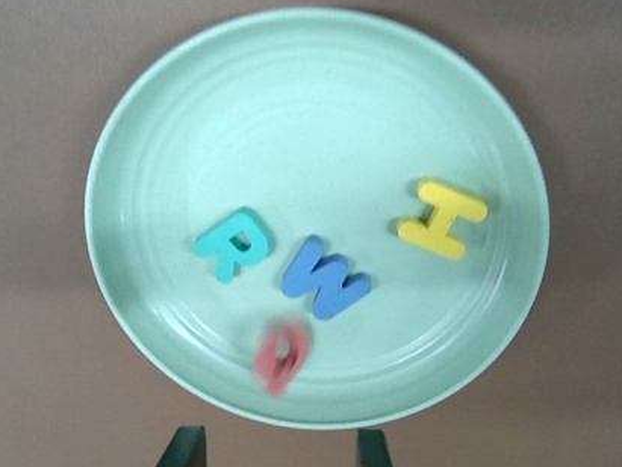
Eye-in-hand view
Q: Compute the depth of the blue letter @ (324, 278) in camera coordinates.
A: About 0.28 m from the camera.
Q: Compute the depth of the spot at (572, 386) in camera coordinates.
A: About 0.31 m from the camera.
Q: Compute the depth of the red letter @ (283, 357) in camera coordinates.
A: About 0.30 m from the camera.
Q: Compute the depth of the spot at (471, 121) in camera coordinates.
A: About 0.24 m from the camera.
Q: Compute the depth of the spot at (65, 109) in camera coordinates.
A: About 0.26 m from the camera.
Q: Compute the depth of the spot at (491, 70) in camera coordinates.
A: About 0.24 m from the camera.
